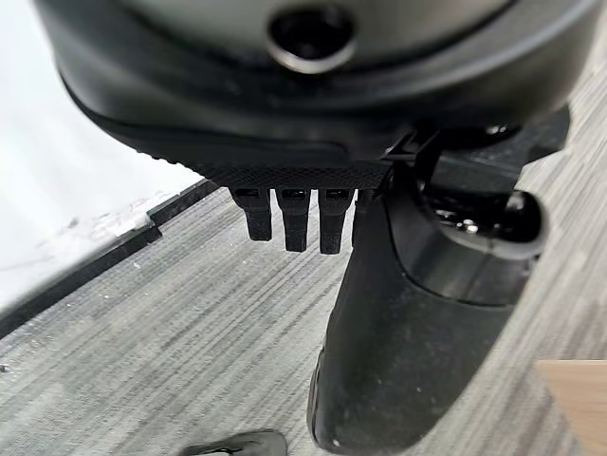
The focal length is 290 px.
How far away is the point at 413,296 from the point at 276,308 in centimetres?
50.2

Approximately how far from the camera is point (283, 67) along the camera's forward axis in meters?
0.044

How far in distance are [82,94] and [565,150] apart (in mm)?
1222

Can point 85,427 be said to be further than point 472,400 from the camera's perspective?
No

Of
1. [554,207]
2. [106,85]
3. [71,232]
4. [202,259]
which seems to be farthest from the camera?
[554,207]

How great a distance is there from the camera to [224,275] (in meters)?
0.534

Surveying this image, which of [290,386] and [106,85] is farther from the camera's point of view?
[290,386]

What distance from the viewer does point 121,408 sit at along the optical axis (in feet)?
1.444

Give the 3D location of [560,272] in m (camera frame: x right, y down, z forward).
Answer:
(0.633, 0.085, 0.743)

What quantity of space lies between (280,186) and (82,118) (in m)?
0.297

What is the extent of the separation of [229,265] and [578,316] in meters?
0.848

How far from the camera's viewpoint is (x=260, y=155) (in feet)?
0.195

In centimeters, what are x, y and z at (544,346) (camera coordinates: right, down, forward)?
(52.7, 24.6, 66.0)

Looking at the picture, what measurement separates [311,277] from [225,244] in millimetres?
180

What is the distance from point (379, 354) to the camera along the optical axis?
0.070 m

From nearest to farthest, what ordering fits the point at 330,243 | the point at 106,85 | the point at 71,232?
the point at 106,85 → the point at 330,243 → the point at 71,232

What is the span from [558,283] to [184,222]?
90.0cm

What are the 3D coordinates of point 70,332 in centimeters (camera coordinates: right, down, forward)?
(-39.0, 14.7, 45.2)

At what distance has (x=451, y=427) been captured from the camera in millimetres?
550

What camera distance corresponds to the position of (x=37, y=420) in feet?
1.345

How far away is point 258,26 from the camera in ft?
0.131

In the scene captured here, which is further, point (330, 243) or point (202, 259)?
point (202, 259)

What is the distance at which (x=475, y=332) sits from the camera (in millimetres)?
61
